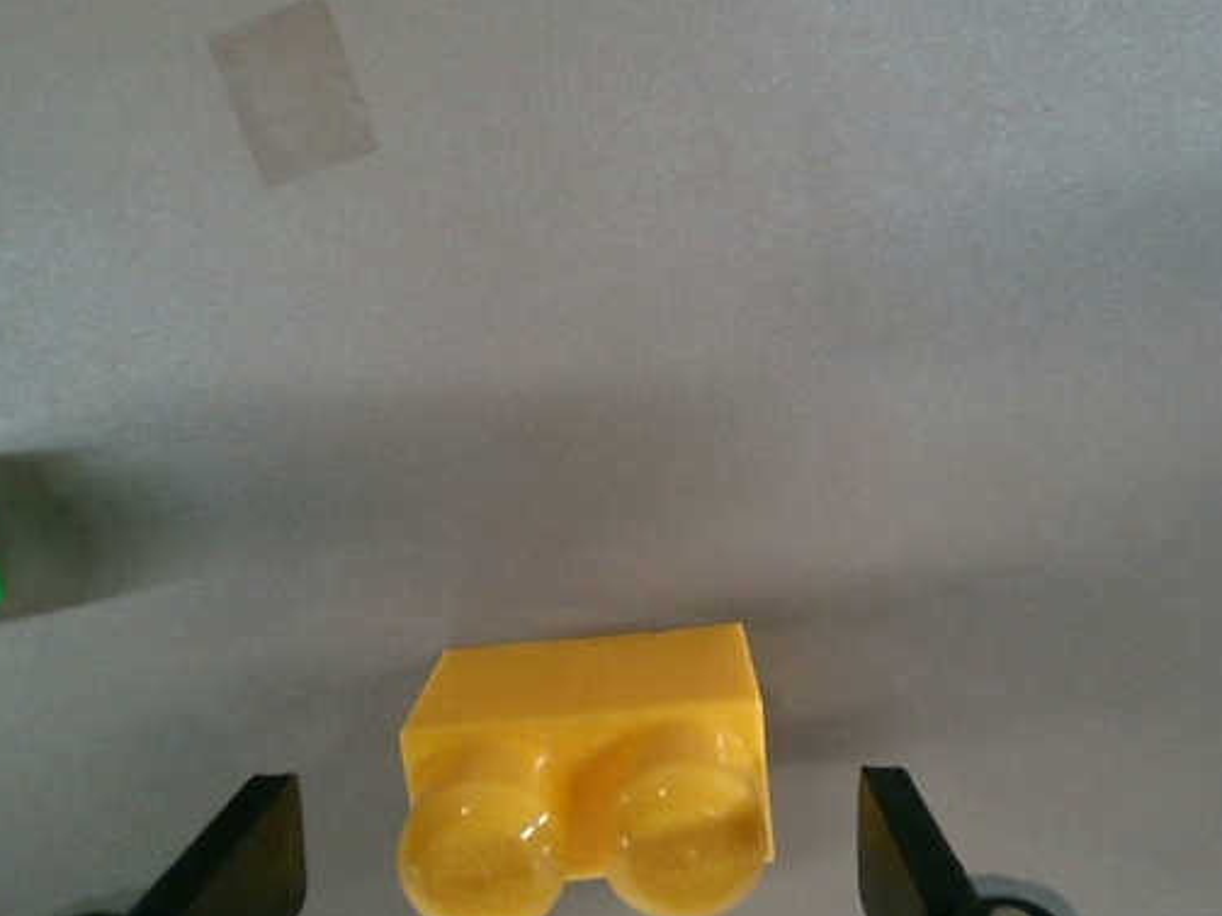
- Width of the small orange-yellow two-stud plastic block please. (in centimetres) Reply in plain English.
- Around 5.9 centimeters, I'd say.
